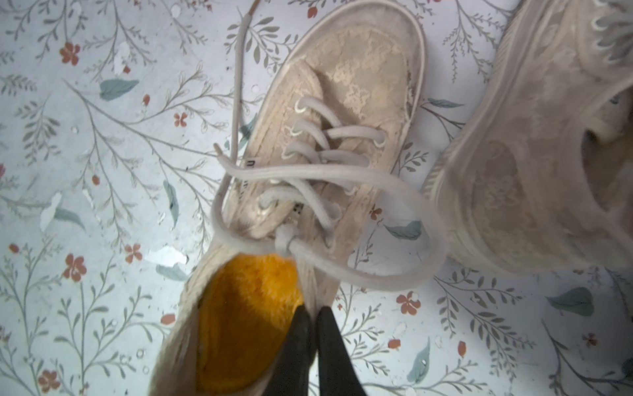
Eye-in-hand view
(1) Would pushing the shoe at <346, 79> away from the orange insole at <246, 309> send it rightward in this image?
Solution: Yes.
(2) Which way, leftward or rightward in the camera's view, must the shoe at <346, 79> be slid to knock into the orange insole at <246, 309>?
Solution: Leftward.
